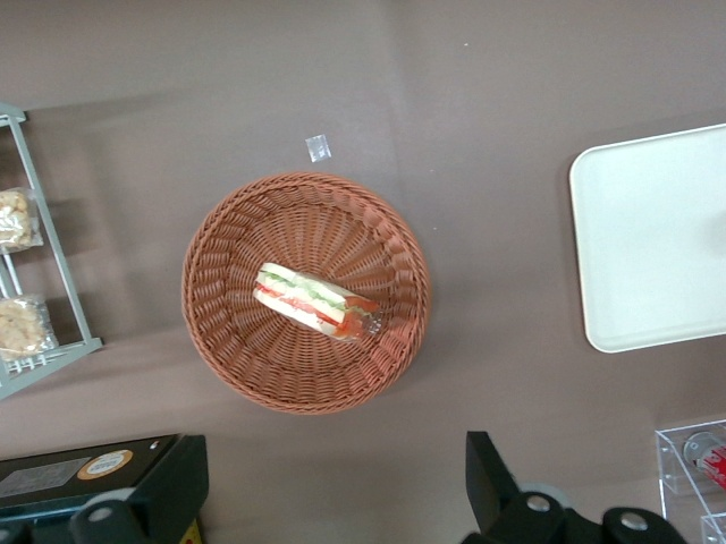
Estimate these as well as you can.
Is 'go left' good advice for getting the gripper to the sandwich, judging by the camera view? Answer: Yes
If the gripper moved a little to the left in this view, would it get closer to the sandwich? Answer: Yes
